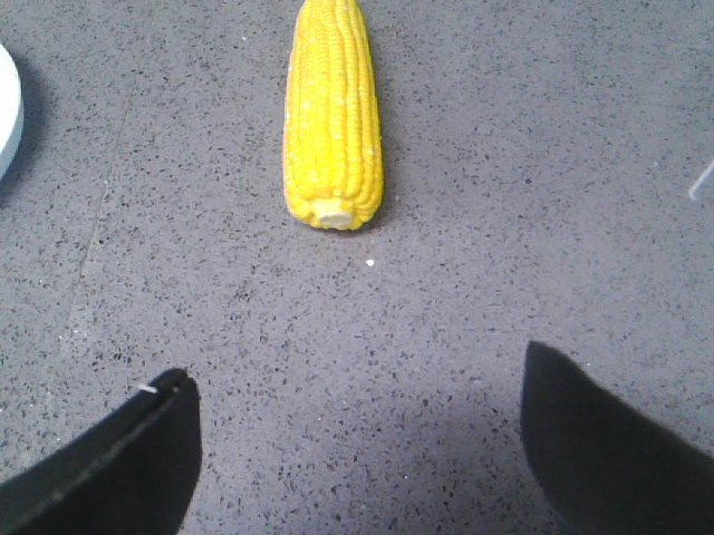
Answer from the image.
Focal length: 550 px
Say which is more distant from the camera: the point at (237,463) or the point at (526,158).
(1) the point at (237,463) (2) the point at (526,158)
(2)
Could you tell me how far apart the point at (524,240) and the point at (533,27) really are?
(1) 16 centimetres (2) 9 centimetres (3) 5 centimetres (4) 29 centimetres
(1)
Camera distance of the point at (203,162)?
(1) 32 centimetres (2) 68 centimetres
(1)
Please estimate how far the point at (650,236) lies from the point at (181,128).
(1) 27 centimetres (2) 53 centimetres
(1)
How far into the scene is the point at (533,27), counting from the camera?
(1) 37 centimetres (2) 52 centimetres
(1)
